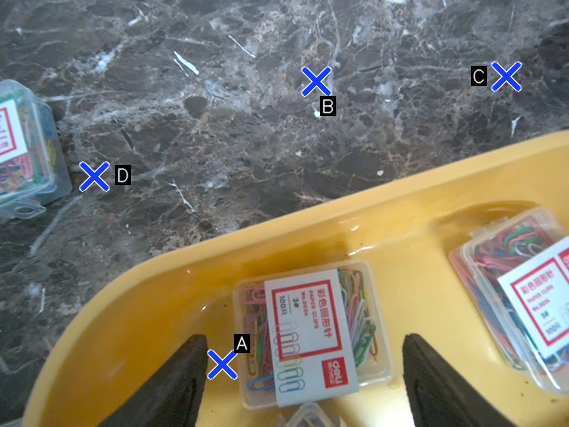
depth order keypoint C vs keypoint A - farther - keypoint C
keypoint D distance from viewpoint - 0.164 meters
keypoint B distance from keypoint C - 0.139 meters
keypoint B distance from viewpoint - 0.170 meters
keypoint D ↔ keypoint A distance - 0.137 meters
